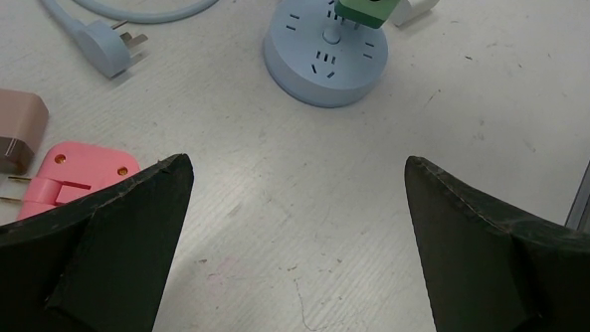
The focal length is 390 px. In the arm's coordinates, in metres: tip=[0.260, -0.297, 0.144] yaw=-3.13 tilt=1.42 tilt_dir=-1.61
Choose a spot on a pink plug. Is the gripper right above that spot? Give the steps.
Pink plug: pixel (76, 169)
Going straight down, the gripper lands at: (247, 241)
Offset right in the image ≈ -0.108 m
Offset up in the image ≈ 0.030 m
Image right, in the arm's axes = (cos(yaw), sin(yaw)) = (cos(-3.13), sin(-3.13)) = (-1.000, -0.012)
Image up, in the arm's axes = (-sin(yaw), cos(yaw)) = (0.012, -1.000)
Move = offset right · image right + offset up · image up = -0.108 · (-1.000, -0.012) + 0.030 · (0.012, -1.000) = (0.108, -0.029) m
New position = tip + move = (0.260, -0.297) + (0.108, -0.029) = (0.368, -0.326) m
Length of the move = √(0.108² + (-0.029)²) = 0.112 m
Lined up (within 0.02 m)? 0.112 ≥ 0.02, so no
